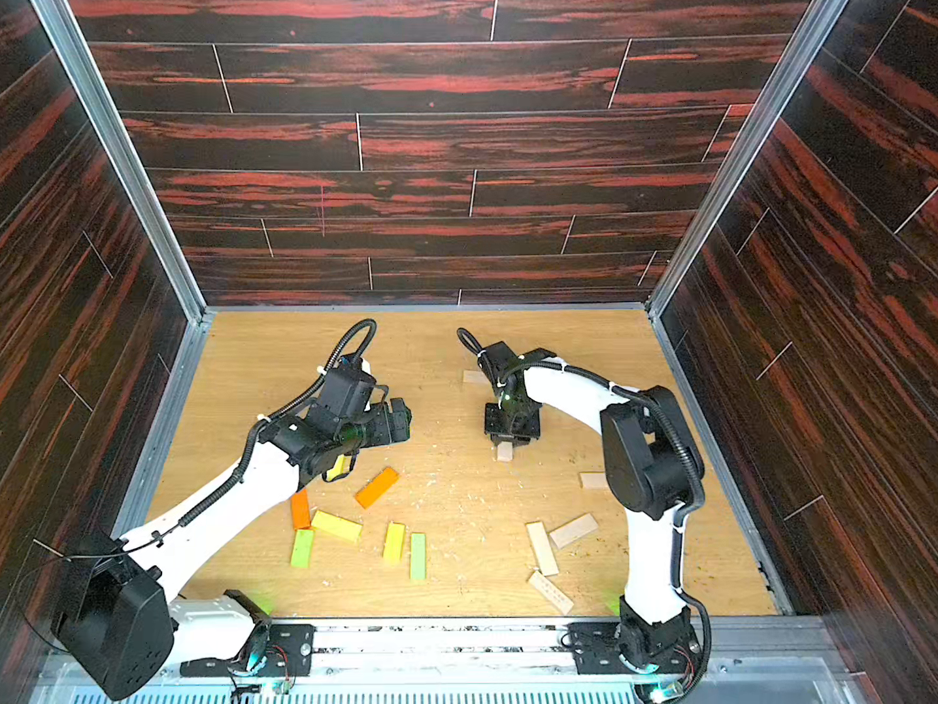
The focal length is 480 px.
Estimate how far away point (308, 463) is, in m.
0.559
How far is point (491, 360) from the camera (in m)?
0.838
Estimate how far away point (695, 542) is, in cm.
85.8
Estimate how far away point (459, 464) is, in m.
0.950
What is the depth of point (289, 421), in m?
0.591
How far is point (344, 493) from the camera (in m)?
0.919
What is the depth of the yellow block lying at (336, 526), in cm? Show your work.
True span ≈ 9.4 cm
Edges: (312, 517), (361, 534)
Span in the image = √((361 - 312)² + (534 - 517)²) = 52 px
Distance from the camera = focal length · true span / span in the image = 480 · 9.4 / 52 = 86.8 cm
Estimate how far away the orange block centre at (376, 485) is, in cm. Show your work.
True span ≈ 9.1 cm
Edges: (358, 501), (395, 469)
Span in the image = √((395 - 358)² + (501 - 469)²) = 49 px
Distance from the camera = focal length · true span / span in the image = 480 · 9.1 / 49 = 89.1 cm
